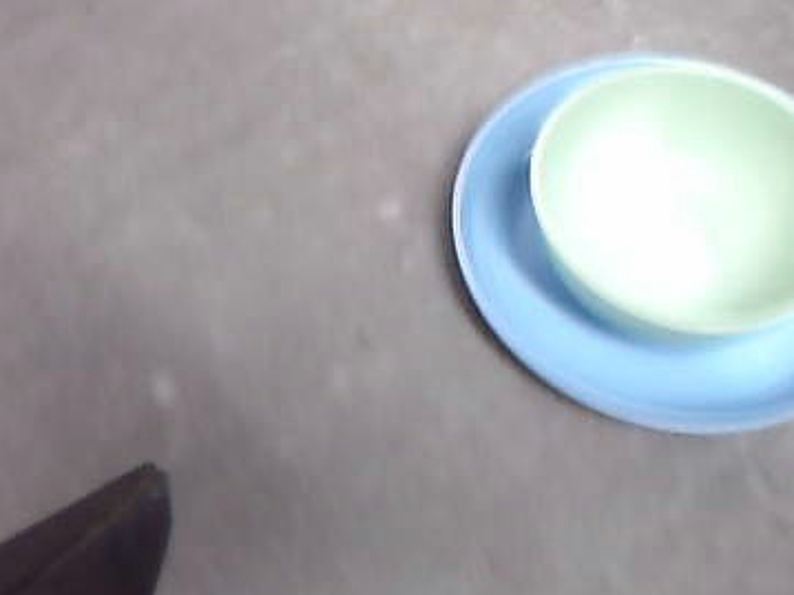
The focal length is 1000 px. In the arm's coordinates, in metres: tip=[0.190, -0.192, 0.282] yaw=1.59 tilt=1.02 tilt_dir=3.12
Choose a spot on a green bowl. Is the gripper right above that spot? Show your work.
Green bowl: pixel (693, 195)
Going straight down, the gripper lands: below the picture
Offset right in the picture ≈ 0.087 m
Offset up in the picture ≈ 0.267 m
Picture right, in the arm's axes = (cos(yaw), sin(yaw)) = (cos(1.59), sin(1.59)) = (-0.019, 1.000)
Picture up, in the arm's axes = (-sin(yaw), cos(yaw)) = (-1.000, -0.019)
Move = offset right · picture right + offset up · picture up = 0.087 · (-0.019, 1.000) + 0.267 · (-1.000, -0.019) = (-0.269, 0.082) m
Target = tip + move = (0.190, -0.192) + (-0.269, 0.082) = (-0.079, -0.110) m
Length of the move = √((-0.269)² + 0.082²) = 0.281 m
Lined up (within 0.02 m)? 0.281 ≥ 0.02, so no
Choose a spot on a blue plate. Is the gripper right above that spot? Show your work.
Blue plate: pixel (766, 377)
Going straight down, the gripper lands: below the picture
Offset right in the picture ≈ 0.109 m
Offset up in the picture ≈ 0.167 m
Picture right, in the arm's axes = (cos(yaw), sin(yaw)) = (cos(1.59), sin(1.59)) = (-0.019, 1.000)
Picture up, in the arm's axes = (-sin(yaw), cos(yaw)) = (-1.000, -0.019)
Move = offset right · picture right + offset up · picture up = 0.109 · (-0.019, 1.000) + 0.167 · (-1.000, -0.019) = (-0.169, 0.106) m
Target = tip + move = (0.190, -0.192) + (-0.169, 0.106) = (0.021, -0.086) m
Length of the move = √((-0.169)² + 0.106²) = 0.199 m
Lined up (within 0.02 m)? 0.199 ≥ 0.02, so no
